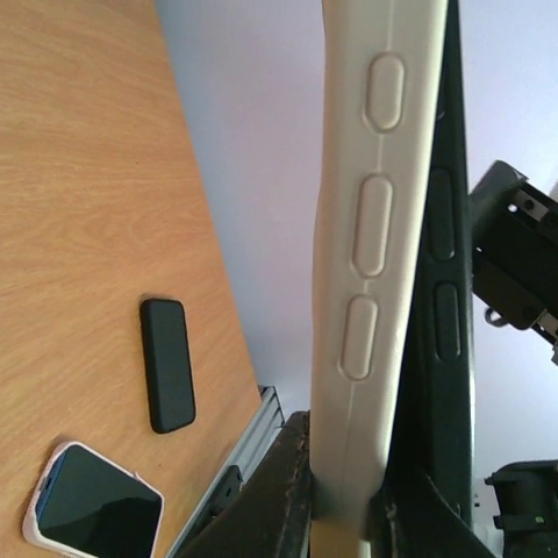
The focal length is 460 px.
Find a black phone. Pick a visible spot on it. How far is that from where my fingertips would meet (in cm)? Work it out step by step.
Where the fingertips would meet: pixel (340, 436), depth ≈ 9.5 cm
Black phone: pixel (171, 395), depth ≈ 51.2 cm
Ahead = object depth - fingertip depth = 51.2 - 9.5 = 41.7 cm
Right of the fingertips ≈ -18.8 cm
Down from the fingertips ≈ 10.2 cm
Straight-line distance = sqrt(ahead^2 + right^2 + down^2) = sqrt(41.7^2 + (-18.8)^2 + 10.2^2) = 46.9 cm
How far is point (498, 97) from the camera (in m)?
0.667
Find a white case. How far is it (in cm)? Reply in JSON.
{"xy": [31, 534], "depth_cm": 32.4}
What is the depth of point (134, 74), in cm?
57.7
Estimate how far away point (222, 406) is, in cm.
64.6
